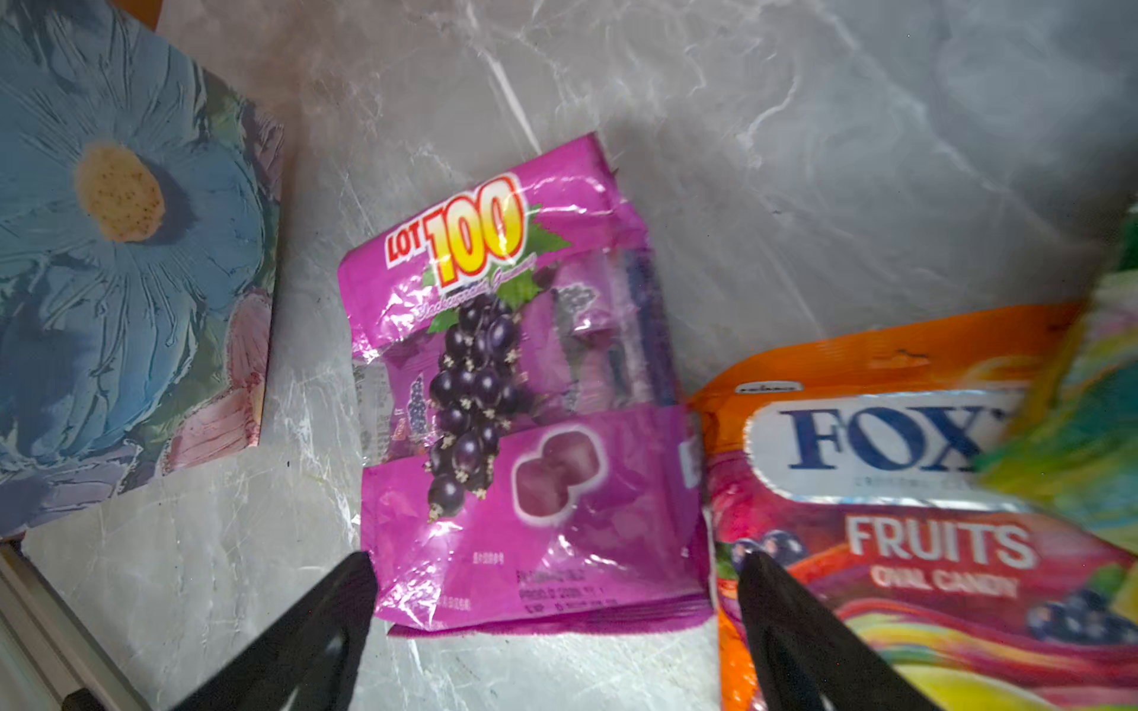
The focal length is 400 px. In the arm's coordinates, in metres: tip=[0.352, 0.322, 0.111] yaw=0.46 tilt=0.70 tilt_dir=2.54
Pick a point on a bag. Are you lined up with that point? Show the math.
Bag: pixel (993, 601)
Going straight down, the gripper lands at: (595, 537)
Offset right in the image ~ 0.107 m
Offset up in the image ~ -0.013 m
Image right, in the arm's axes = (cos(yaw), sin(yaw)) = (cos(0.46), sin(0.46)) = (0.896, 0.444)
Image up, in the arm's axes = (-sin(yaw), cos(yaw)) = (-0.444, 0.896)
Move = offset right * image right + offset up * image up = 0.107 * (0.896, 0.444) + (-0.013) * (-0.444, 0.896) = (0.102, 0.036) m
Goal = tip + move = (0.352, 0.322) + (0.102, 0.036) = (0.454, 0.358) m
Distance to move = sqrt(0.102**2 + 0.036**2) = 0.108 m
Lined up (within 0.02 m)? 0.108 >= 0.02, so no
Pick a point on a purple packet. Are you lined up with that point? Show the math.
Purple packet: pixel (531, 522)
Going straight down, the gripper lands at: (595, 537)
Offset right in the image ~ -0.023 m
Offset up in the image ~ 0.001 m
Image right, in the arm's axes = (cos(yaw), sin(yaw)) = (cos(0.46), sin(0.46)) = (0.896, 0.444)
Image up, in the arm's axes = (-sin(yaw), cos(yaw)) = (-0.444, 0.896)
Move = offset right * image right + offset up * image up = -0.023 * (0.896, 0.444) + 0.001 * (-0.444, 0.896) = (-0.021, -0.009) m
Goal = tip + move = (0.352, 0.322) + (-0.021, -0.009) = (0.331, 0.313) m
Distance to move = sqrt((-0.021)**2 + (-0.009)**2) = 0.023 m
Lined up (within 0.02 m)? 0.023 >= 0.02, so no
